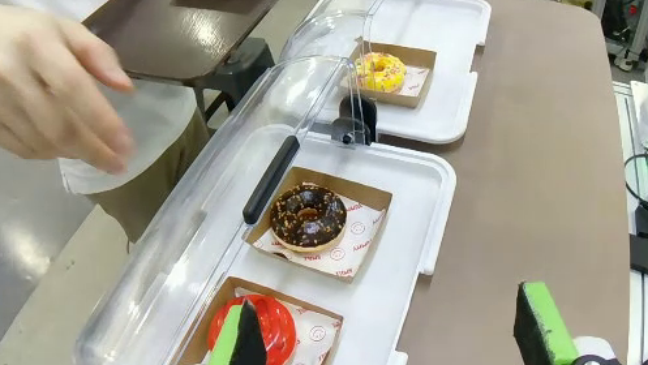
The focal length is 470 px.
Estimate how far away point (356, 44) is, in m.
0.558
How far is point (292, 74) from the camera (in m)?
0.507
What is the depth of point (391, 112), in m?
0.711
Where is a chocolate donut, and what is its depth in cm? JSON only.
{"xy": [308, 214], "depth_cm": 56.6}
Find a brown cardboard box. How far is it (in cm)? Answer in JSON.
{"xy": [377, 198], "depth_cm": 59.0}
